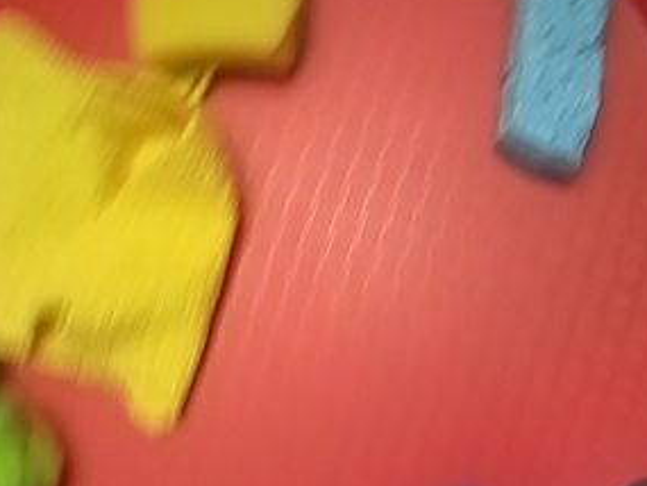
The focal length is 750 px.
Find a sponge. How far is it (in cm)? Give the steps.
Location: (557, 53)
Endpoints: (509, 51), (604, 65)
Span in the image = √((604 - 509)² + (65 - 51)²) = 96 px
Real span ≈ 2.8 cm
Distance = focal length × real span / span in the image = 750 × 2.8 / 96 = 21.9 cm
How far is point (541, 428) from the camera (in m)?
0.227
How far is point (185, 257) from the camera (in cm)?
23.8
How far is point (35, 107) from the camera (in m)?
0.249
